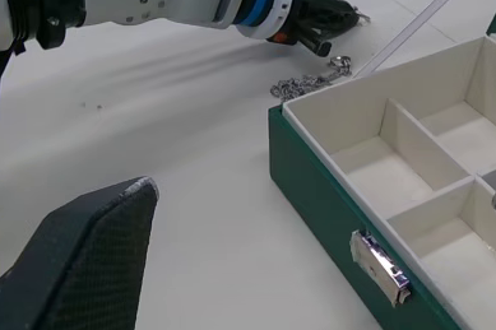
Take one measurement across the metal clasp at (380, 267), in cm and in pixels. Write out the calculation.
True size: about 3.6 cm
Edge pixels: (352, 235), (406, 297)
Apparent size = sqrt((406 - 352)^2 + (297 - 235)^2) = 82 px
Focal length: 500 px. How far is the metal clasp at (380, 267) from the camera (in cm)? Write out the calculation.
Depth = focal length * true size / apparent size = 500 * 3.6 / 82 = 22.0 cm
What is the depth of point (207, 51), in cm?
43.2
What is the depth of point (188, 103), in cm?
38.1
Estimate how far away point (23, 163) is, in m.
0.333
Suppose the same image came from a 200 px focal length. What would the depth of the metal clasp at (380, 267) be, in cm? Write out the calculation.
Depth = focal length * true size / apparent size = 200 * 3.6 / 82 = 8.8 cm
